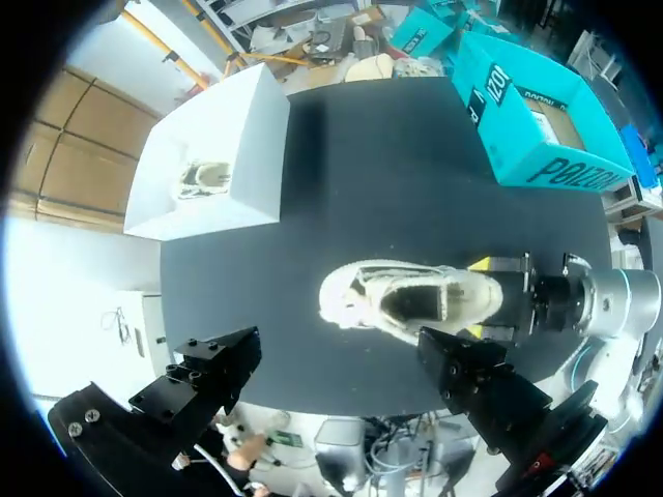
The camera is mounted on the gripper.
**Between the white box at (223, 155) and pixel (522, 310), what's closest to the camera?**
Pixel (522, 310).

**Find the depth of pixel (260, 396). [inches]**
14.0in.

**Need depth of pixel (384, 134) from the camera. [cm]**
35.1cm.

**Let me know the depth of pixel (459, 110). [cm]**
32.2cm.

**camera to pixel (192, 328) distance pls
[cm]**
40.8cm.

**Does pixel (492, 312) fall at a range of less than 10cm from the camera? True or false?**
False.

